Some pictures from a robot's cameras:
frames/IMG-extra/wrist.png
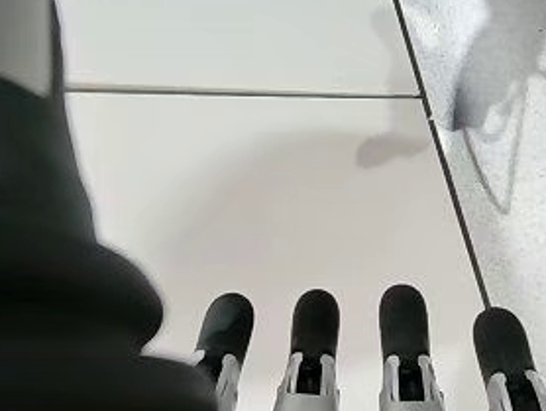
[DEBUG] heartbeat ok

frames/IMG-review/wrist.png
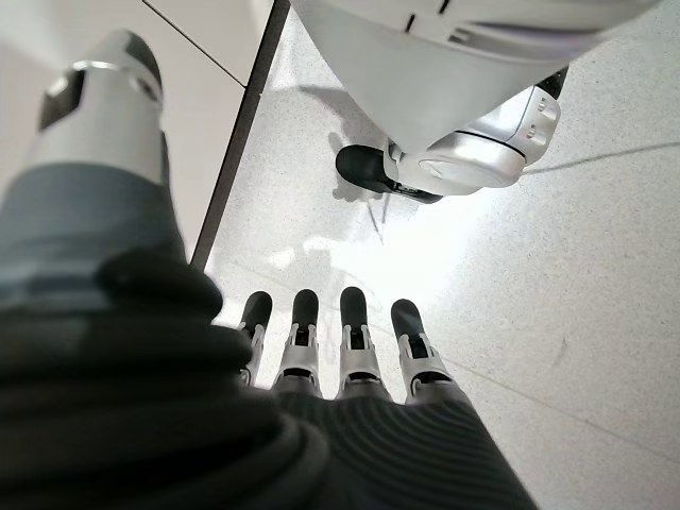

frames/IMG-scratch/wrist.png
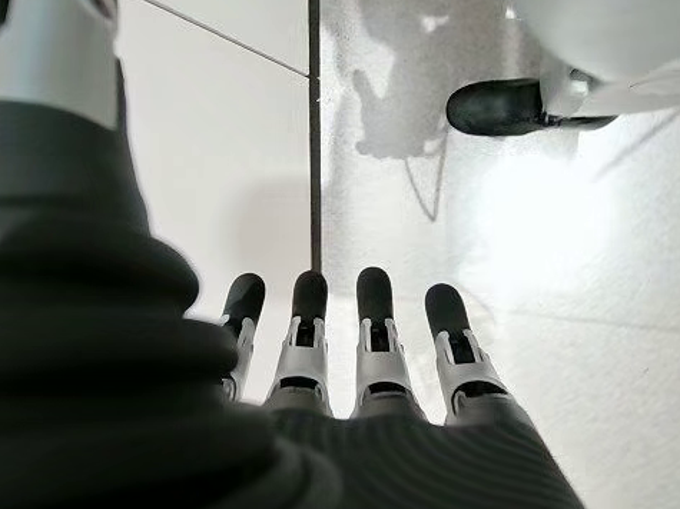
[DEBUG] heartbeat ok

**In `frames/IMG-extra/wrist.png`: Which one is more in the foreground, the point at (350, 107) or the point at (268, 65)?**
The point at (268, 65).

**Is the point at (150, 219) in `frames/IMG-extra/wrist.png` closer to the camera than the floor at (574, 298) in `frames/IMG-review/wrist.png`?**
Yep.

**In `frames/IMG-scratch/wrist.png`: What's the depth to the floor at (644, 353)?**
About 57 cm.

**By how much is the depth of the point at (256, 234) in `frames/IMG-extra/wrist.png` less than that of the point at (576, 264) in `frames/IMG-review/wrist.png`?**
26 cm.

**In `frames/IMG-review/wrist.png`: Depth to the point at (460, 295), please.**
About 58 cm.

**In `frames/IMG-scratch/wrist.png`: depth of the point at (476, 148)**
About 58 cm.

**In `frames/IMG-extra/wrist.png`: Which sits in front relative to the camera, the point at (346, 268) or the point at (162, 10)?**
The point at (162, 10).

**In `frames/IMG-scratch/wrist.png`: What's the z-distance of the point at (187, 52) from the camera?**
About 32 cm.

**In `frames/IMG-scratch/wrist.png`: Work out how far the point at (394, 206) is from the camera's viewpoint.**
About 62 cm.

